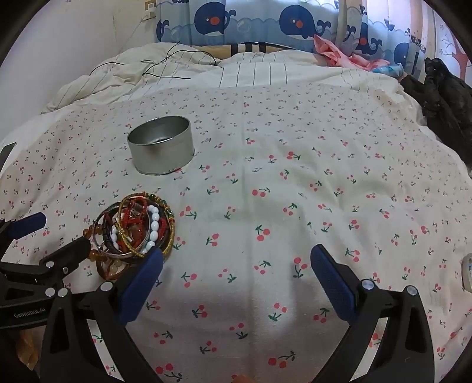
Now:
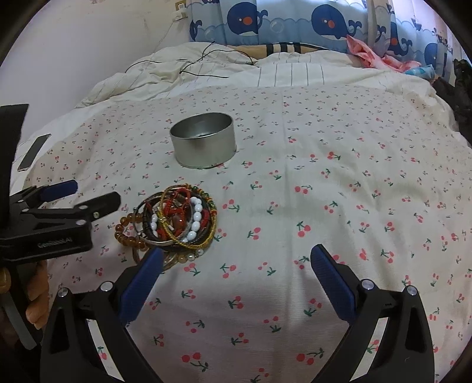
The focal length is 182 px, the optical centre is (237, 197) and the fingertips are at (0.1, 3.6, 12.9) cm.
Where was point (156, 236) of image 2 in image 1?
[116, 248]
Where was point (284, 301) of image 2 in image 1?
[248, 307]
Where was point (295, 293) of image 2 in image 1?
[259, 299]
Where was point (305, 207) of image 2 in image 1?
[263, 210]
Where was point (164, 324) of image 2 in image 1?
[135, 337]
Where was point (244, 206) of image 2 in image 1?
[201, 212]
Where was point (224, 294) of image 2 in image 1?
[188, 303]
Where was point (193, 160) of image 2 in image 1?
[151, 166]
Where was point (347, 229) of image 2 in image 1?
[308, 231]
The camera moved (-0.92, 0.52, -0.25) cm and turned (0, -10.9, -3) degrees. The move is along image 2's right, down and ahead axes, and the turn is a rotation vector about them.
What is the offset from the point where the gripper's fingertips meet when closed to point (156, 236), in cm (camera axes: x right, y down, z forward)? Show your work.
In image 1: (116, 248)
Lens distortion: too large to triangulate
Depth ≈ 16.7 cm
Right of the camera ≈ -8.1 cm
Down from the camera ≈ 3.8 cm
From the fingertips = (right, down, depth) - fingertips = (-8.1, 3.8, 16.7) - (0.1, 3.6, 12.9) = (-8.2, 0.2, 3.8) cm
Would closing now pinch that exact spot? no
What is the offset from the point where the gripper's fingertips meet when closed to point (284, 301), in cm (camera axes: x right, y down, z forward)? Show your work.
In image 1: (248, 307)
Lens distortion: too large to triangulate
Depth ≈ 11.3 cm
Right of the camera ≈ 3.4 cm
Down from the camera ≈ 7.5 cm
From the fingertips = (right, down, depth) - fingertips = (3.4, 7.5, 11.3) - (0.1, 3.6, 12.9) = (3.3, 3.9, -1.6) cm
Would closing now pinch that exact spot? no
